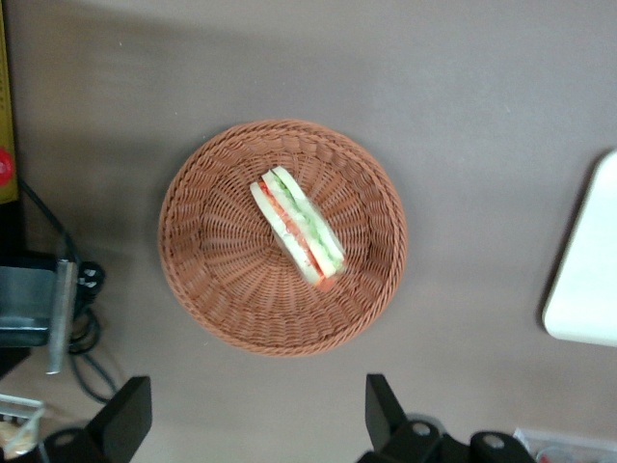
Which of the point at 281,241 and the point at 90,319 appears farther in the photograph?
the point at 90,319

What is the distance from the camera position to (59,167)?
46.8 centimetres

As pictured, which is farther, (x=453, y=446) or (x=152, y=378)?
(x=152, y=378)

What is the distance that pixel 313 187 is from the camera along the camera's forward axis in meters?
0.457

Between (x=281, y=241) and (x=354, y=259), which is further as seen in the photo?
(x=354, y=259)

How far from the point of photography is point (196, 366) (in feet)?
1.811

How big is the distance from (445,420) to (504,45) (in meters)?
0.531

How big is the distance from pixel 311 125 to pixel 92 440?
35.1 cm

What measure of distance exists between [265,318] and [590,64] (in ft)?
1.656

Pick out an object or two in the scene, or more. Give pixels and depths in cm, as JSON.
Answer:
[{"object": "basket", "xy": [222, 279], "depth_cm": 49.6}, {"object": "sandwich", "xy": [297, 228], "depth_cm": 39.3}, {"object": "tray", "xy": [587, 279], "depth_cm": 50.9}]

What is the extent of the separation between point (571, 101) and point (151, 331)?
24.62 inches

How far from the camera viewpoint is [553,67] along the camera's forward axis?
17.20 inches

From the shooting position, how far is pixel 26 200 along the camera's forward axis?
1.567 ft

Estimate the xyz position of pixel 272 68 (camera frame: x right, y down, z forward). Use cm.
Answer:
(-4.5, -19.7, 43.6)

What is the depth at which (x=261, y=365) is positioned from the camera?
552 mm

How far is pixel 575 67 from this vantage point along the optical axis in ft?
1.434

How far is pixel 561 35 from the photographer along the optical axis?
1.403 ft

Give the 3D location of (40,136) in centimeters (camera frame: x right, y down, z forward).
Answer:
(-33.3, -12.3, 45.7)
